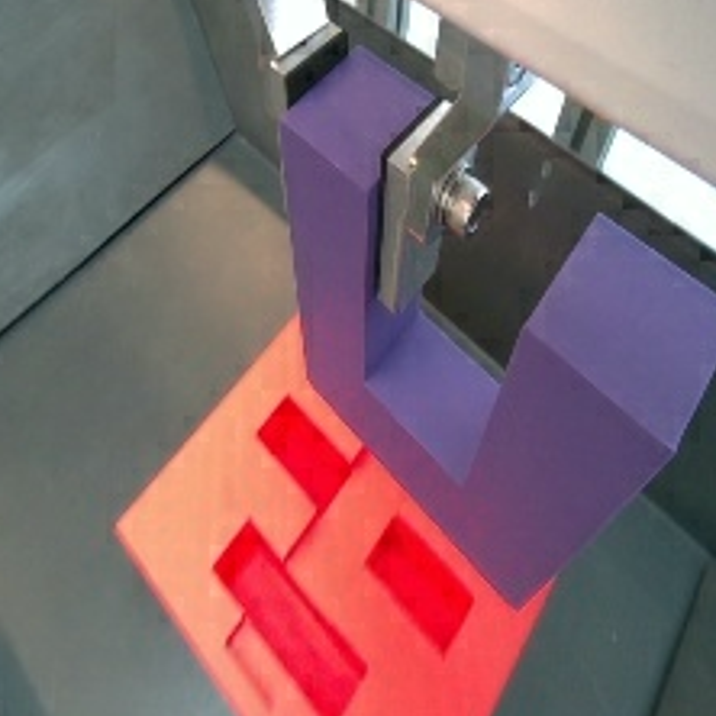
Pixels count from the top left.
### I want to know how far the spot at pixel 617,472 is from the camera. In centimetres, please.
10.5 centimetres

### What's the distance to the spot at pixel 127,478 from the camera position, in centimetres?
39.3 centimetres

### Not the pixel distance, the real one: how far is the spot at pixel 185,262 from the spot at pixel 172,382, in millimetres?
100 millimetres

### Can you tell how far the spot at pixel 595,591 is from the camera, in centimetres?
37.8 centimetres

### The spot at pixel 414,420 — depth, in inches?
6.7 inches

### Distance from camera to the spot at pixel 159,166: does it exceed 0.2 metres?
yep

